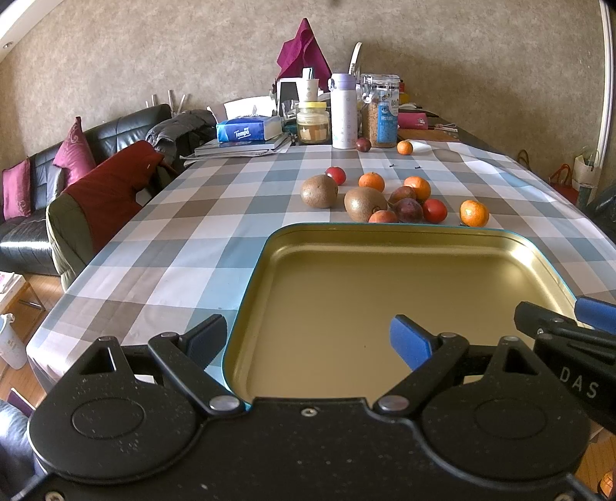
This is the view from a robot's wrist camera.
Scanning the image left to right, which of the kiwi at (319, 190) or the red tomato at (435, 211) would the arm reach last? Answer: the red tomato
Suppose the kiwi and the red tomato at (435, 211) trade spots. Would the kiwi then be the one farther left in the image? Answer: no
